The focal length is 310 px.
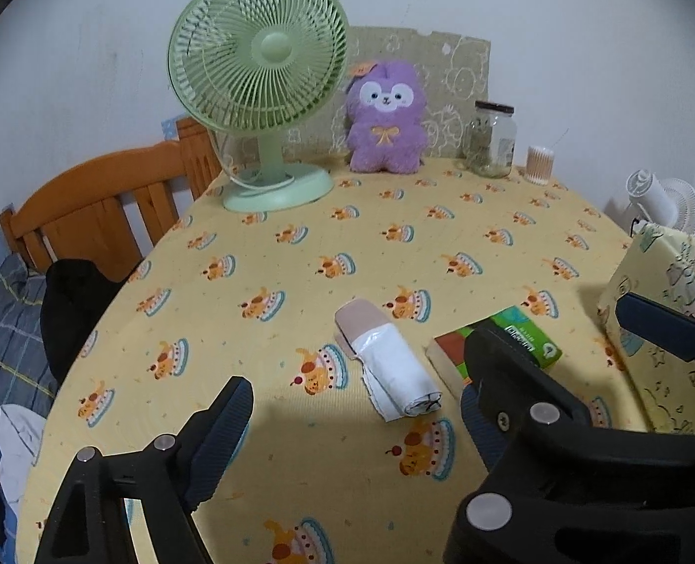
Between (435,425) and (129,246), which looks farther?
(129,246)

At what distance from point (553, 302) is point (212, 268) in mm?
324

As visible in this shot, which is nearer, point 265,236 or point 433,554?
point 433,554

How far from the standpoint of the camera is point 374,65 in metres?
0.443

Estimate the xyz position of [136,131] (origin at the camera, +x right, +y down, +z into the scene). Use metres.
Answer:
(-0.465, -0.339, 0.493)

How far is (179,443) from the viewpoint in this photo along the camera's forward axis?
0.224 ft

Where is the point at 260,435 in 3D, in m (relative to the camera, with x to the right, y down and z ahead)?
(-0.050, 0.086, 0.152)

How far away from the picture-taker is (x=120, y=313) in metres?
0.238

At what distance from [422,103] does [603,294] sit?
16.50 inches

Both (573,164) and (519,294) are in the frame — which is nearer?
(519,294)

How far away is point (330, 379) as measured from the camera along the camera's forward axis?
0.596 feet

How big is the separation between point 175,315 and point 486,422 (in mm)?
249

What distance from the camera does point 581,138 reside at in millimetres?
515

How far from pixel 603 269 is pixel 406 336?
262mm

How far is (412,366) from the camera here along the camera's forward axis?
0.546 feet

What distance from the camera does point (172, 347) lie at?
206 mm

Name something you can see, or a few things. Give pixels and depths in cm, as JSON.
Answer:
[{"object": "rolled cloth", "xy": [392, 366], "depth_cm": 16.7}]

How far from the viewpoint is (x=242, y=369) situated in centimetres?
19.0
